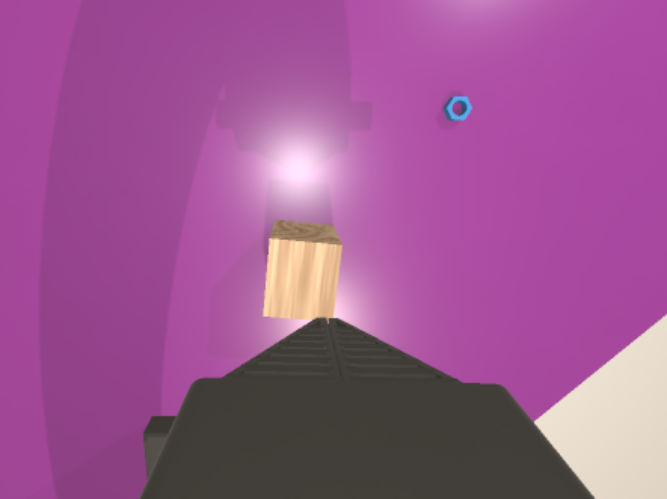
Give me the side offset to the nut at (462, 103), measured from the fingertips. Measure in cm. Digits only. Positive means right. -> 8.5
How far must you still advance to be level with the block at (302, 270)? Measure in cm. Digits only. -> 5.5
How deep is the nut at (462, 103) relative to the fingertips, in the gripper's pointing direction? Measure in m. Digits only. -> 0.104
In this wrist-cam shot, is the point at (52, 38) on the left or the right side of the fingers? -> left
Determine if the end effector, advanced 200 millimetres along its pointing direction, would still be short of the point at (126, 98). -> No.
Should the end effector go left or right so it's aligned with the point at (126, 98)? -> left
